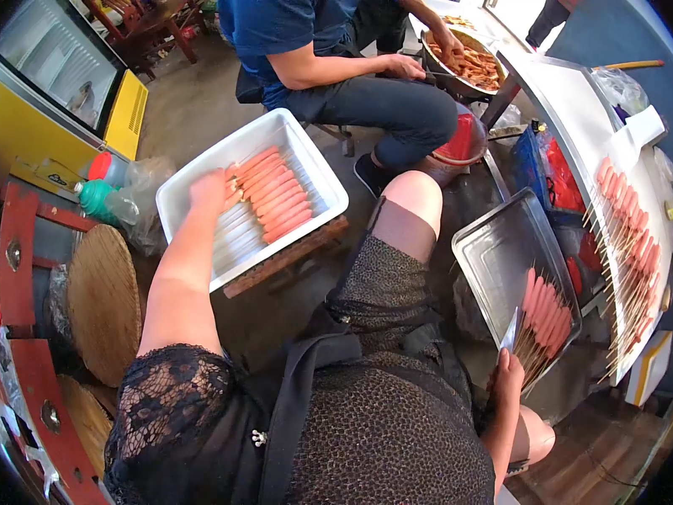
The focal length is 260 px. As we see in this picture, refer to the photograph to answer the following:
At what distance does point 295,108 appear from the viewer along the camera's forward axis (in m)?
0.55

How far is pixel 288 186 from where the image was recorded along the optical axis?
55.8 centimetres

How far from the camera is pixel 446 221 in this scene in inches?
34.54

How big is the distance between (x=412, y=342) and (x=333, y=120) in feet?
1.75

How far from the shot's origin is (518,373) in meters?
0.37

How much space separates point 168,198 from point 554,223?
1378mm

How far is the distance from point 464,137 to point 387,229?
48.2cm

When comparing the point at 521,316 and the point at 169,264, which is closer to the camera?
the point at 169,264

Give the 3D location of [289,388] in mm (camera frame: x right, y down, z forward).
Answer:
(-39, 114, 193)

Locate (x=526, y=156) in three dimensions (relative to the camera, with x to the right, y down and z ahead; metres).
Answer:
(0.733, -0.362, 0.748)

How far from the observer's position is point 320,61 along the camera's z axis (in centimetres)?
41.7

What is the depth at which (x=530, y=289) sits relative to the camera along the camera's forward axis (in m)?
0.53

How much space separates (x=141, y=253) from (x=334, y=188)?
2.639 feet

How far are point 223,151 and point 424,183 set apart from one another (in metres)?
0.41

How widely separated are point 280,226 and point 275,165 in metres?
0.14

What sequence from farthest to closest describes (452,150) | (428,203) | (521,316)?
(452,150) → (521,316) → (428,203)

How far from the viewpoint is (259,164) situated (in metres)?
0.56

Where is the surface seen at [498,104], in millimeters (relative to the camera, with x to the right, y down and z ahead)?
(472, -425, 551)

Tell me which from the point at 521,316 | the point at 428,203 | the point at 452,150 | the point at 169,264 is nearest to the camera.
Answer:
the point at 169,264

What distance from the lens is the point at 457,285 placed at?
2.302 ft

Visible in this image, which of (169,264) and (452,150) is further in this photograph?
(452,150)

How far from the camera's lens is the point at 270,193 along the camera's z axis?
55.3 cm
